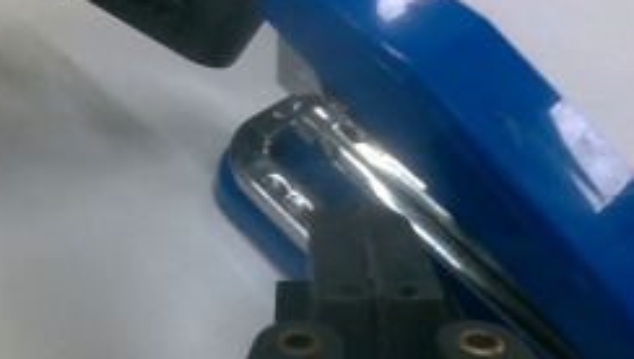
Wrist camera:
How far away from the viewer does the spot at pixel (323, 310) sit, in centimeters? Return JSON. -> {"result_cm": 7.0}
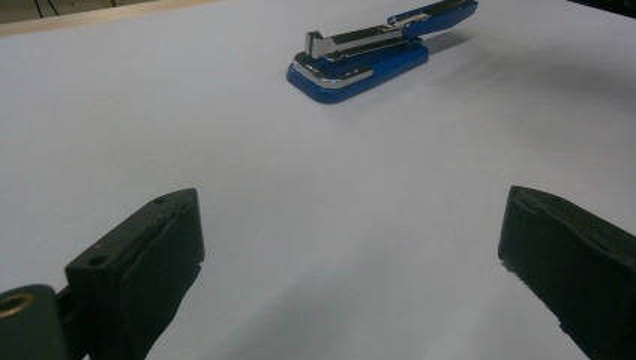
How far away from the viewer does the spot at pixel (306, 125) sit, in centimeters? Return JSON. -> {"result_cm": 22.6}
